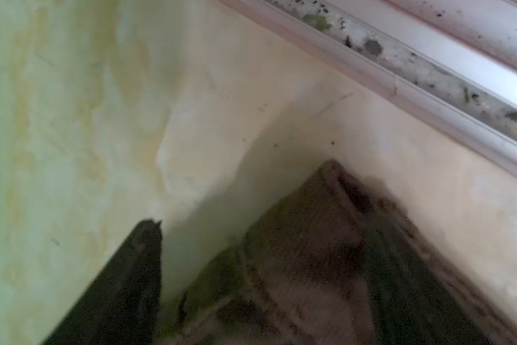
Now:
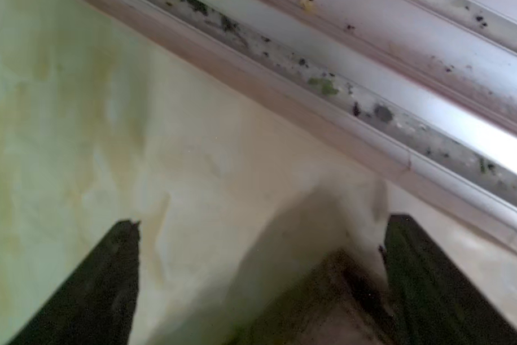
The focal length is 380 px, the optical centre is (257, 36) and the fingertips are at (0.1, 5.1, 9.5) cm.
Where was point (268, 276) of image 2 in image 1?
[261, 185]
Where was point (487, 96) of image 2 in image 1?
[477, 40]
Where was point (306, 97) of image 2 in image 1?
[302, 29]
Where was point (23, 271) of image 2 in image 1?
[37, 185]
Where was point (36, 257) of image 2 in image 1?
[48, 171]
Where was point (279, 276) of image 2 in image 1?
[271, 184]
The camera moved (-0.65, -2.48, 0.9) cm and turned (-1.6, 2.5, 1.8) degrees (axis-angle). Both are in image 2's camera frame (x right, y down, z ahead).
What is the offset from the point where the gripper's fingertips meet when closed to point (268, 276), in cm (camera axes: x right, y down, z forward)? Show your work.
Match in image 1: (261, 185)
Lens distortion: small
With the camera's turn undone = (261, 185) rotated by (1.6, -2.5, -1.8) degrees = (249, 173)
Shift in y = 173 - 276 = -103 px
Pixels from centre = 173 - 36 = 137 px
Depth = (focal length * move down - pixels from centre * move ahead) / shift = (380 * (-2.48) - 137 * 0.9) / (-103) = (-942.4 - 123.3) / (-103) = -1065.7 / (-103) = 10.3 cm
Right of the camera: about 0.3 cm
Down from the camera: about 6.1 cm
Offset = (right, down, depth) - fingertips = (0.3, 6.1, 10.3) - (0.1, 5.1, 9.5) = (0.2, 1.0, 0.8) cm
Between the fingers? maybe
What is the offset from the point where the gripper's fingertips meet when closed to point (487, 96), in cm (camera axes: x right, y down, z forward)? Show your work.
Match in image 1: (477, 40)
Lens distortion: small
With the camera's turn undone = (477, 40) rotated by (1.6, -2.5, -1.8) degrees = (455, 23)
Shift in y = 23 - 96 = -73 px
Pixels from centre = 23 - 36 = -13 px
Depth = (focal length * move down - pixels from centre * move ahead) / shift = (380 * (-2.48) - (-13) * 0.9) / (-73) = (-942.4 - (-11.7)) / (-73) = -930.7 / (-73) = 12.7 cm
Right of the camera = (x - centre x) * depth / focal length = (487 - 257) * 12.7 / 380 = 7.7 cm
Down from the camera = (y - centre y) * depth / focal length = (96 - 36) * 12.7 / 380 = 2.0 cm
Offset = (right, down, depth) - fingertips = (7.7, 2.0, 12.7) - (0.1, 5.1, 9.5) = (7.6, -3.1, 3.2) cm
Between the fingers? no
